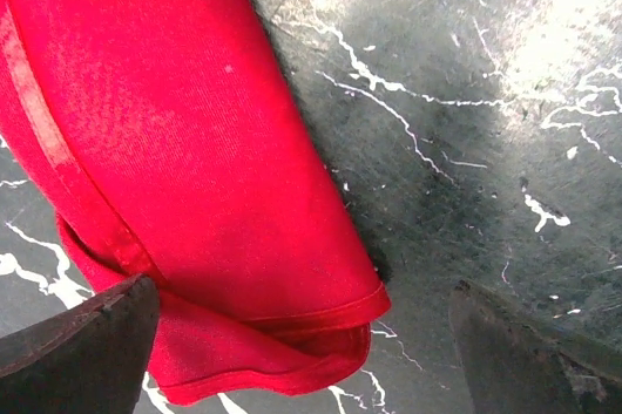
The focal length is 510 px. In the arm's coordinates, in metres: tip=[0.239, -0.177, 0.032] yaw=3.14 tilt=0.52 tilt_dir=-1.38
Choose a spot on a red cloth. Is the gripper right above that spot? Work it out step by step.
Red cloth: pixel (106, 33)
Going straight down, the gripper lands at: (303, 281)
Gap right in the picture ≈ -0.049 m
Gap up in the picture ≈ 0.070 m
Picture right, in the arm's axes = (cos(yaw), sin(yaw)) = (cos(3.14), sin(3.14)) = (-1.000, 0.002)
Picture up, in the arm's axes = (-sin(yaw), cos(yaw)) = (-0.002, -1.000)
Move = gap right × picture right + gap up × picture up = -0.049 × (-1.000, 0.002) + 0.070 × (-0.002, -1.000) = (0.049, -0.070) m
New position = tip + move = (0.239, -0.177) + (0.049, -0.070) = (0.288, -0.247) m
Distance to move = √(0.049² + (-0.070)²) = 0.085 m
Lined up (within 0.02 m)? 0.085 ≥ 0.02, so no
